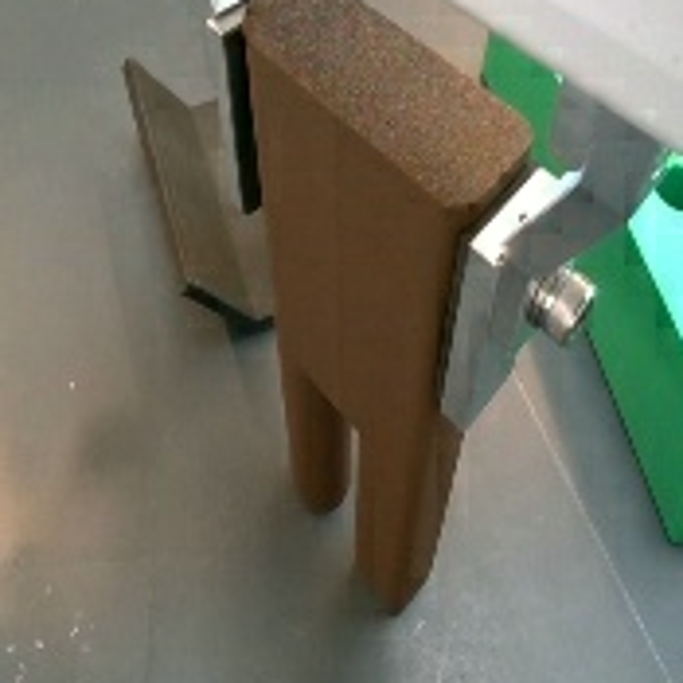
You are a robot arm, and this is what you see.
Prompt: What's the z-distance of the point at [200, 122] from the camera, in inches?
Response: 13.1 in

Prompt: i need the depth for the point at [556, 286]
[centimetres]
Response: 10.8 cm

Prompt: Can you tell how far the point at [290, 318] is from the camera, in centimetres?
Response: 17.1 cm

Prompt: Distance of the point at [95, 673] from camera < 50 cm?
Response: yes

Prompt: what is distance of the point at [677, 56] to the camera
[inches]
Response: 2.6 in

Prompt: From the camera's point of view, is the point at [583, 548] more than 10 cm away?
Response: yes

